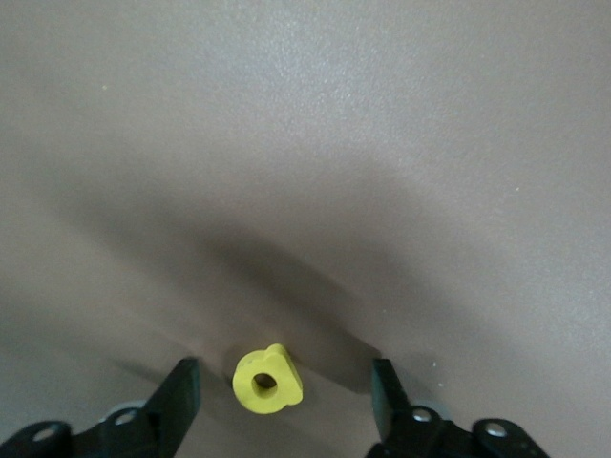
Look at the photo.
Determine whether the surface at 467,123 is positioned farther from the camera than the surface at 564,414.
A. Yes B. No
B.
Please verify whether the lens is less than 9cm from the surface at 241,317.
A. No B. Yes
A.
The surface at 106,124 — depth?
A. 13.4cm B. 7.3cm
A.
